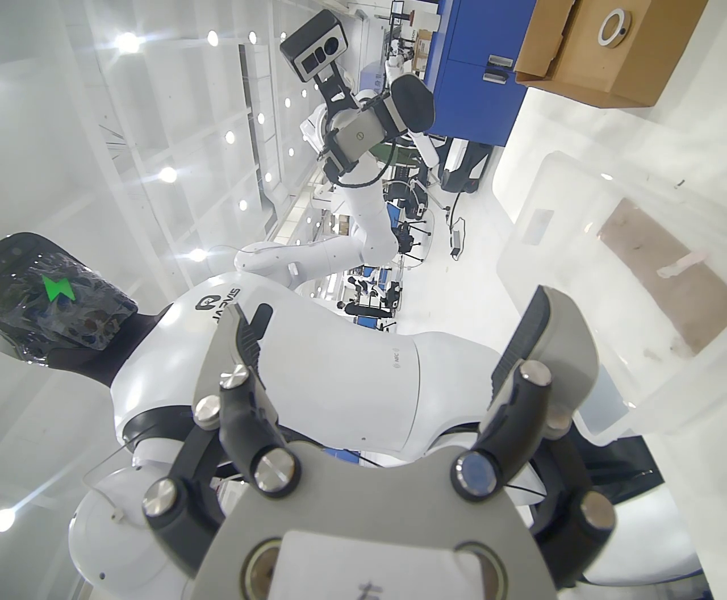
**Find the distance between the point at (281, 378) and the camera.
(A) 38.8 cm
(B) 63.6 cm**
A

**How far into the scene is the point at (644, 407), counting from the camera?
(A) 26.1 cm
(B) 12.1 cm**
A

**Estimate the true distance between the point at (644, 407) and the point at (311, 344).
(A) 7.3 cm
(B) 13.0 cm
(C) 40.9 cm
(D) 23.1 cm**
C

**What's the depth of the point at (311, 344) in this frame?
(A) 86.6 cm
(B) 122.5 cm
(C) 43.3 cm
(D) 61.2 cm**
C

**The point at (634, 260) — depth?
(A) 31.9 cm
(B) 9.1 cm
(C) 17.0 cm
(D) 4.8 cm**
A

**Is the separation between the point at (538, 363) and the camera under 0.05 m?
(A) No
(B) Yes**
A

